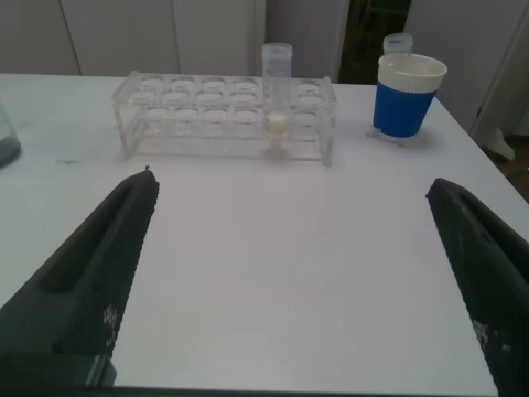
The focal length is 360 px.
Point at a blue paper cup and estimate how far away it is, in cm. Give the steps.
Position in the image: (411, 73)
Edge pixels: (405, 139), (414, 54)
Size in the image = √((414 - 405)² + (139 - 54)²) = 85 px
True size ≈ 10.0 cm
Distance from the camera = focal length · true size / size in the image = 360 · 10.0 / 85 = 42.4 cm
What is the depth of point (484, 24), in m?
1.32
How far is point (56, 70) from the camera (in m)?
1.36
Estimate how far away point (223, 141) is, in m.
0.43
